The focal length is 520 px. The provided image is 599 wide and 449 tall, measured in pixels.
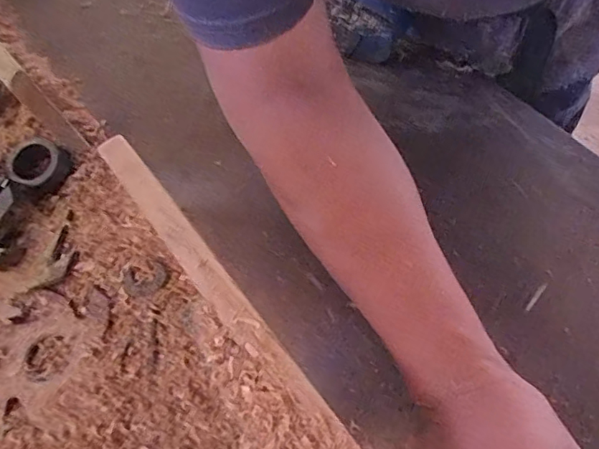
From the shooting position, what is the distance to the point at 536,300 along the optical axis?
1.371 feet

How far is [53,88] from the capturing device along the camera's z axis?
542 millimetres

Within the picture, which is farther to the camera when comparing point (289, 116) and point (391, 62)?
point (391, 62)

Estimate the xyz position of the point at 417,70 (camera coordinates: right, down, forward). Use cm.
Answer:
(12.0, -15.6, 51.5)

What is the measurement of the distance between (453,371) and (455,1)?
247 millimetres

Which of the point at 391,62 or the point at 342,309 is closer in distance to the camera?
the point at 342,309

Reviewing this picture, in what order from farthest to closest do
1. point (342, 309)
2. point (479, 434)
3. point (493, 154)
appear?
point (493, 154) → point (342, 309) → point (479, 434)

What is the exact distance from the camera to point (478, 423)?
12.00 inches

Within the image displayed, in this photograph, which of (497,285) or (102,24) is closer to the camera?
(497,285)

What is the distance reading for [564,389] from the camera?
0.386 m

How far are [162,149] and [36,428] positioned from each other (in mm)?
251

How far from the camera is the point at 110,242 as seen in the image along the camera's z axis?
1.526ft

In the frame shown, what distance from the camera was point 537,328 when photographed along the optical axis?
16.09 inches

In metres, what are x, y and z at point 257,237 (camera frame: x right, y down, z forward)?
(-0.036, 0.011, 0.468)

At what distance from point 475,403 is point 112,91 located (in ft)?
1.472

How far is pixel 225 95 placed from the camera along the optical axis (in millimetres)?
315

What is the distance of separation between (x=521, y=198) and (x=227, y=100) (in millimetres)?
285

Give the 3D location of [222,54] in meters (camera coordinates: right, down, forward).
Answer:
(-0.045, -0.101, 0.308)

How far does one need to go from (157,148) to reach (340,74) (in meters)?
0.243

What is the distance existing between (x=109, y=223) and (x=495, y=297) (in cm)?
33.8

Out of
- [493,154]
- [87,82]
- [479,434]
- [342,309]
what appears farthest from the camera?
[87,82]

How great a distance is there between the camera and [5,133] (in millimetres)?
509

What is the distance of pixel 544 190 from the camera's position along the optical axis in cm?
45.2
